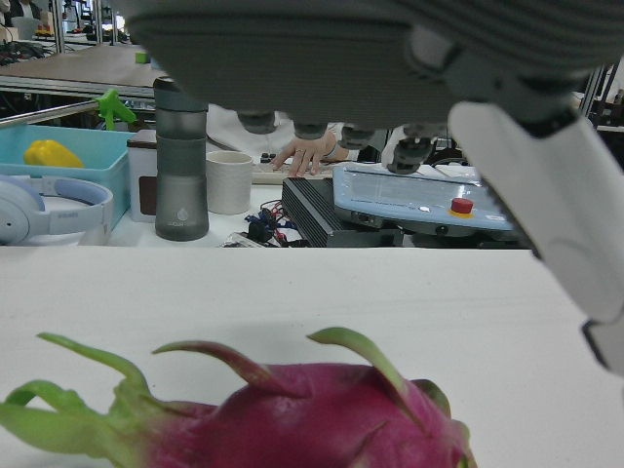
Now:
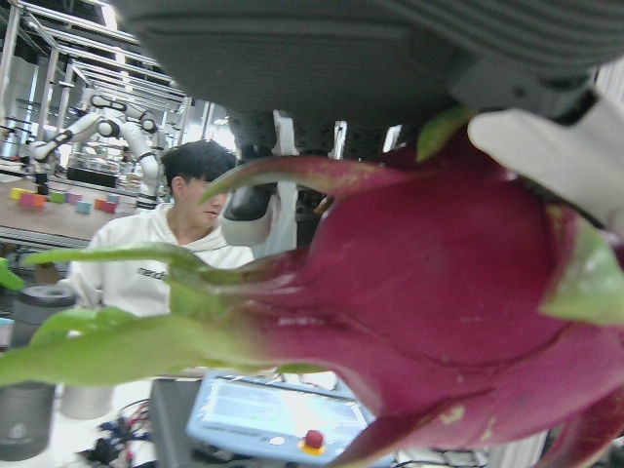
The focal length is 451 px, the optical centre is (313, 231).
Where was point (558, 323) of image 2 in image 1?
out of view
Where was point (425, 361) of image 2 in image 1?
out of view
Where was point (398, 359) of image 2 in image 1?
out of view
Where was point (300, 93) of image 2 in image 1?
on the gripper
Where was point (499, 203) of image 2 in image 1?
out of view
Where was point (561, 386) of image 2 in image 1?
out of view
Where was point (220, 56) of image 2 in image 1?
on the gripper
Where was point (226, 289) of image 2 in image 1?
moved
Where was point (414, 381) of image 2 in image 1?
out of view
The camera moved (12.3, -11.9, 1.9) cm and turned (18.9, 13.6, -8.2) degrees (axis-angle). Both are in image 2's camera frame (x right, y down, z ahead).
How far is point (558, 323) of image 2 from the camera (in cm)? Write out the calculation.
Match in image 1: out of view, so can't triangulate
Depth by eye: about 9.8 cm
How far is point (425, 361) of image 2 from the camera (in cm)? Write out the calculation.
Match in image 1: out of view, so can't triangulate
Depth by eye: about 10.0 cm
